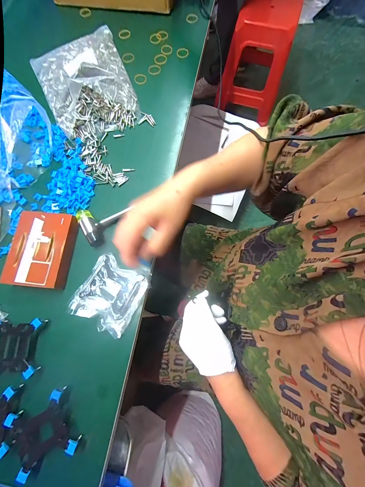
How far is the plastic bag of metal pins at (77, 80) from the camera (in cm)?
45.8
